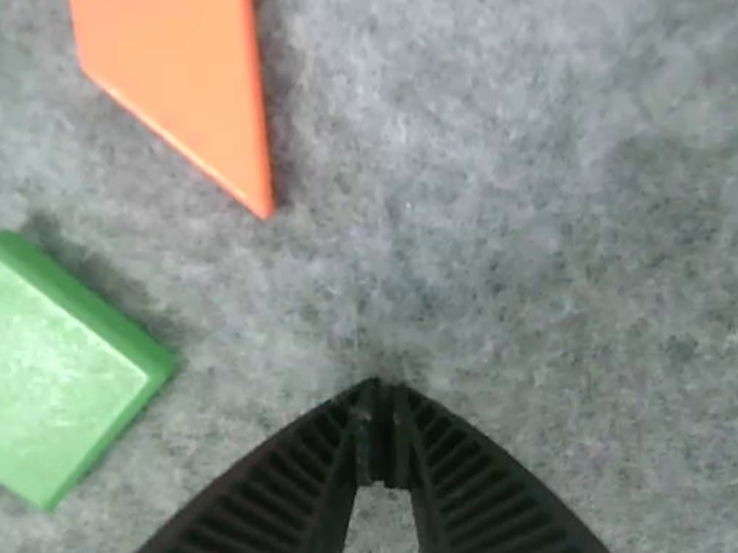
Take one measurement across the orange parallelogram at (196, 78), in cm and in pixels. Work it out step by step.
True size ≈ 2.3 cm
Edge pixels: (106, 89), (260, 71)
Apparent size = √((260 - 106)² + (89 - 71)²) = 155 px
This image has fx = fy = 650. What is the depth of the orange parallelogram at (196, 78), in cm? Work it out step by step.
Distance = focal length × true size / apparent size = 650 × 2.3 / 155 = 9.6 cm
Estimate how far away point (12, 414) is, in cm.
10.9
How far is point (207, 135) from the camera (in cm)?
10.2
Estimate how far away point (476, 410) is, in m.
0.124
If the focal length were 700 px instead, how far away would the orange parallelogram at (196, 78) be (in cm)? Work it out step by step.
Distance = focal length × true size / apparent size = 700 × 2.3 / 155 = 10.4 cm
